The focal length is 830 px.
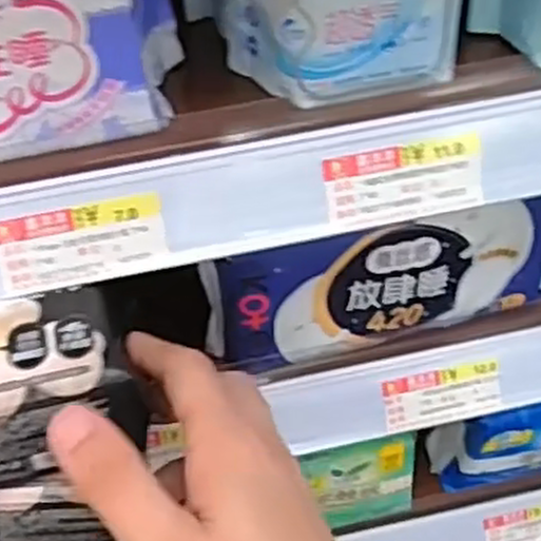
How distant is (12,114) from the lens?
0.989ft

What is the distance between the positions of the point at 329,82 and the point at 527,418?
0.915 feet

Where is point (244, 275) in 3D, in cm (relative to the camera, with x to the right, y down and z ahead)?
(-1.2, 0.2, 37.5)

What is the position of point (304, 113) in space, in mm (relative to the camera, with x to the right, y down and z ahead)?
(13, -63, 336)

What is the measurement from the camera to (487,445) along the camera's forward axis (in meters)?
0.517

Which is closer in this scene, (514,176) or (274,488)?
(274,488)

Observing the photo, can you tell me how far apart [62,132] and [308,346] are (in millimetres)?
169

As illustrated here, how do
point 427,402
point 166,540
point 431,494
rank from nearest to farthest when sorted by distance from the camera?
point 166,540 < point 427,402 < point 431,494

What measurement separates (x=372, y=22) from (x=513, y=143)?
76 millimetres

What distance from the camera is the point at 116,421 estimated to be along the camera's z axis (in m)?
0.294

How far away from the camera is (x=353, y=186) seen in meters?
0.329

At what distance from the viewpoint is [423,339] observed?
438 mm

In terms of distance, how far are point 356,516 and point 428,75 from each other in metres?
0.330

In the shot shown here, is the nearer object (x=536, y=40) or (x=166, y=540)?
(x=166, y=540)

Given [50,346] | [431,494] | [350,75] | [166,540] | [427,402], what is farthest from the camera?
[431,494]

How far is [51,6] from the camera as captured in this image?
282mm

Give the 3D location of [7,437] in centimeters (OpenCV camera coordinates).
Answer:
(-9.2, 5.8, 28.7)

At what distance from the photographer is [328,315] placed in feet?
1.340

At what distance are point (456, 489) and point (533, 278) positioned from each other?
195 millimetres

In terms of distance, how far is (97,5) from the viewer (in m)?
0.286

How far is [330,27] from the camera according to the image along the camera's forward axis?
0.313m

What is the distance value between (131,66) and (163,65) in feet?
0.173
